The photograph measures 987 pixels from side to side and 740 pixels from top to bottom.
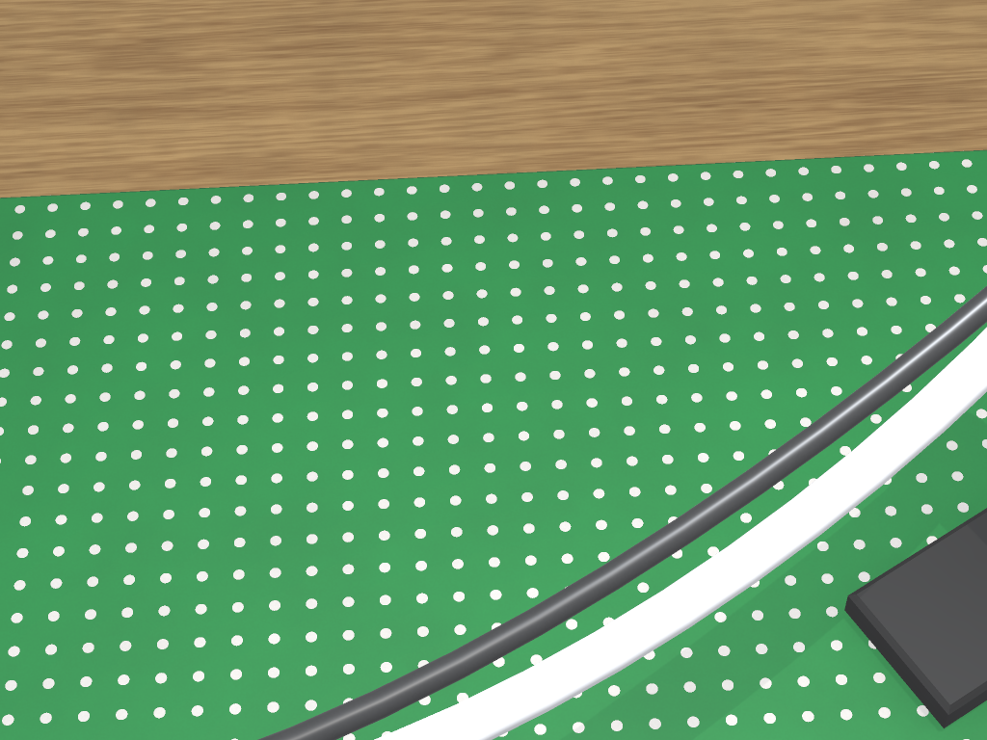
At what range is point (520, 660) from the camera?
762mm

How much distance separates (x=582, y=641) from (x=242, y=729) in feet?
0.665

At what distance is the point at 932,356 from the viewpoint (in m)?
0.565

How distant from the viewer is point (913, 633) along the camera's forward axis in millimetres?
747

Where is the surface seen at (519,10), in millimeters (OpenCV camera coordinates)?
(22, -306, 1872)

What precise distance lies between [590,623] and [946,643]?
0.122m

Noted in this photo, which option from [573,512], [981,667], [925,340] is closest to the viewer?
[925,340]

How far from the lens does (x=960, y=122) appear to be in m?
1.792

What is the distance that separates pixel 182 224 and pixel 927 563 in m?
0.319

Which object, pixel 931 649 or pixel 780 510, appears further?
pixel 931 649

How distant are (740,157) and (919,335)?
96.1 centimetres

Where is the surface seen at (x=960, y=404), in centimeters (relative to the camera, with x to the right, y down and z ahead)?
(12.6, 0.9, 59.4)

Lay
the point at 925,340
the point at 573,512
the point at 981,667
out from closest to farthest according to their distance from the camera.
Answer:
the point at 925,340, the point at 981,667, the point at 573,512

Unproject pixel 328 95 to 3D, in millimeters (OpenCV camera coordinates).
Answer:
(-137, -227, 1826)

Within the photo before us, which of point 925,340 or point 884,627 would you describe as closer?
point 925,340

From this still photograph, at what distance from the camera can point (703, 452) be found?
0.806m

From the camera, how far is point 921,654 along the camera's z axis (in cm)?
74.3

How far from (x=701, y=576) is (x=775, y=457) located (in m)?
0.049

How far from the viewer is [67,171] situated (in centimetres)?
178.9

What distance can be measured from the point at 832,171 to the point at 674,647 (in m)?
0.220

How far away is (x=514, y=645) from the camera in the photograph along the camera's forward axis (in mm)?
544

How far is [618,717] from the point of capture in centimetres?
75.0
